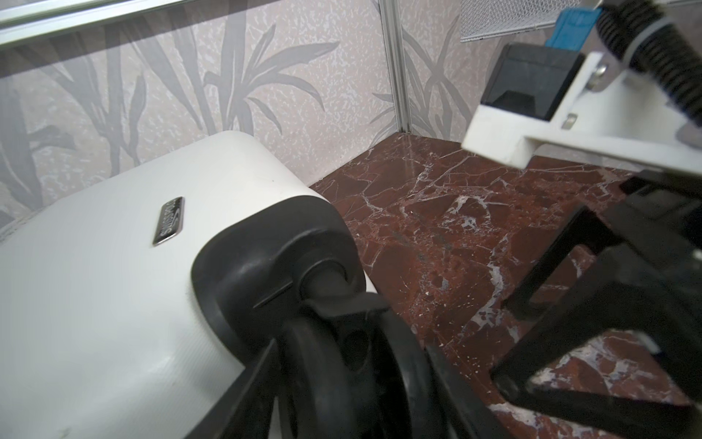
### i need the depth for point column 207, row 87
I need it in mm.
about 476 millimetres

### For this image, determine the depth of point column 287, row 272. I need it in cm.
about 10.8 centimetres

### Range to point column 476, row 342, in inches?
about 10.0 inches

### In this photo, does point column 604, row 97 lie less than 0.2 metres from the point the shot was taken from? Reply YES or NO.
YES

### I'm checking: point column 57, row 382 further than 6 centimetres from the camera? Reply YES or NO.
YES

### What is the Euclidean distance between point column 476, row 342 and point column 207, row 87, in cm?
about 58.3 centimetres

